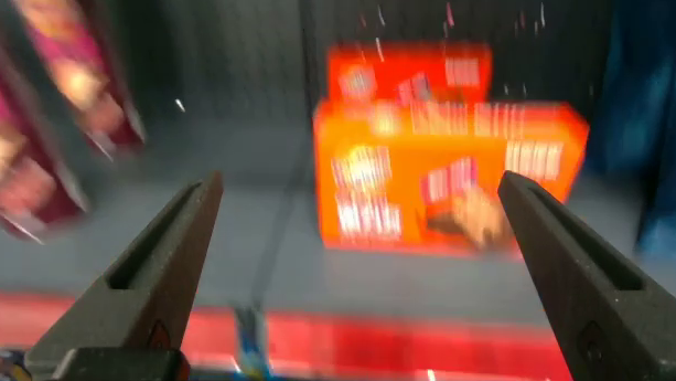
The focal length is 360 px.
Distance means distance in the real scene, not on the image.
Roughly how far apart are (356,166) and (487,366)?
17.2 cm

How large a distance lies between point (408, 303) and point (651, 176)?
0.325 meters

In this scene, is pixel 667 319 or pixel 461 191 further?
pixel 461 191

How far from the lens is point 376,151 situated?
27.4 cm

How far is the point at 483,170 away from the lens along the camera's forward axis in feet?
0.886

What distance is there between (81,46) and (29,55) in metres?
0.181

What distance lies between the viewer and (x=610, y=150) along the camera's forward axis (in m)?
0.385

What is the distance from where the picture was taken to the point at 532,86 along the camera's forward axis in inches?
18.66

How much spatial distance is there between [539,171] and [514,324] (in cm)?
11.0

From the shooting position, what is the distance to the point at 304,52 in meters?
0.464

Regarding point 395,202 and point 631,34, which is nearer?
point 395,202

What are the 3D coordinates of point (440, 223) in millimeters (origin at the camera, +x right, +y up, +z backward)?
(84, -27, -298)

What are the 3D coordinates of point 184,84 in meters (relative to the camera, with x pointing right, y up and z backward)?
(-0.210, 0.145, -0.494)

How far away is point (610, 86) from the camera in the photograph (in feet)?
1.336

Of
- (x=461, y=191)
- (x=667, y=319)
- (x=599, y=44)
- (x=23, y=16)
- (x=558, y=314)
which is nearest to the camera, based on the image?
(x=667, y=319)

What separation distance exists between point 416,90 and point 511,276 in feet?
0.847

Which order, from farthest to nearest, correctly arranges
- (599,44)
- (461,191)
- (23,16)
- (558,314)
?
(599,44) → (23,16) → (461,191) → (558,314)

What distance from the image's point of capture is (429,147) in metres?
0.267

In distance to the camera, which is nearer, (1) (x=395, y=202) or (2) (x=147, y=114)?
(1) (x=395, y=202)

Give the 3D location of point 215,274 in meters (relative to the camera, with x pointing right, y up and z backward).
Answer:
(-0.098, -0.067, -0.288)

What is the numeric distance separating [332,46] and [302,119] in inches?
4.27

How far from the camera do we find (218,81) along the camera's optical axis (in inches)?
19.32

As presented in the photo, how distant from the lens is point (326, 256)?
0.303 metres
